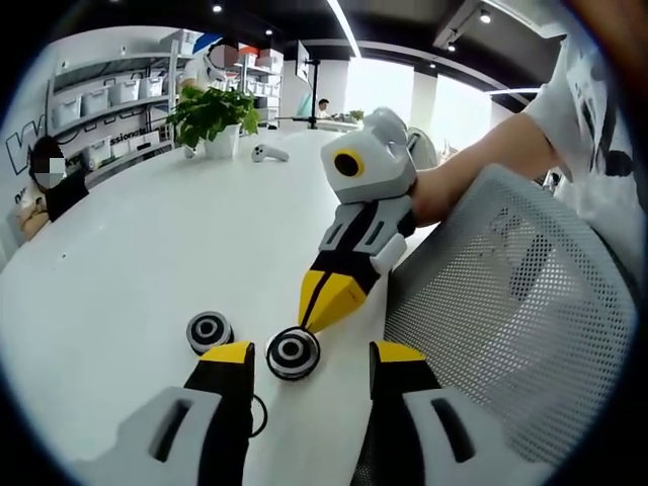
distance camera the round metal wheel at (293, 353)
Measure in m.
approximately 0.153 m
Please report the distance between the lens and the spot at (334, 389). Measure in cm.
approximately 14.6 cm
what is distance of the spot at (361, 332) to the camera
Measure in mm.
approximately 195 mm
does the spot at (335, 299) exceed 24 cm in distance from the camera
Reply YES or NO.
NO
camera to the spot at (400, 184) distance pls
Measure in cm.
approximately 16.6 cm
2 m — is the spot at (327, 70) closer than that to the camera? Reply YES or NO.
NO
